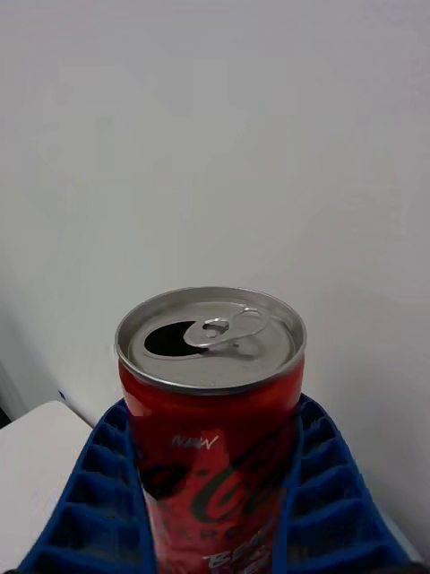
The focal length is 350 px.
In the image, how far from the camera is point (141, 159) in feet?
0.802

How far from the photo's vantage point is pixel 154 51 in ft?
0.653

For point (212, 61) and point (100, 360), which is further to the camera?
point (100, 360)

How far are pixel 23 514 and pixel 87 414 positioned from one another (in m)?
0.179

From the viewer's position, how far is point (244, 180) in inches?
7.56

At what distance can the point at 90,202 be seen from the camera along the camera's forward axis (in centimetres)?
32.0

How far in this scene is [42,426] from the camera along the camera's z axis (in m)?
0.653

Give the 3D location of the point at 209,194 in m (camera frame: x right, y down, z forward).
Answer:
(-0.001, -0.058, 0.214)

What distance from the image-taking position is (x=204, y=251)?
238mm

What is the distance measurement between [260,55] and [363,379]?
0.557ft

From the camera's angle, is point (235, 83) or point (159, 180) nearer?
point (235, 83)

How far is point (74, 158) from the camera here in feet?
1.008

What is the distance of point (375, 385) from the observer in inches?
7.31

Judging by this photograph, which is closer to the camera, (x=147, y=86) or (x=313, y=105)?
(x=313, y=105)

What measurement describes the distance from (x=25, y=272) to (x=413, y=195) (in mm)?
551

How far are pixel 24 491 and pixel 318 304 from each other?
55.9 cm

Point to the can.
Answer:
(211, 421)

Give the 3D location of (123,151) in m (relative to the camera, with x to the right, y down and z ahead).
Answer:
(-0.064, -0.101, 0.255)
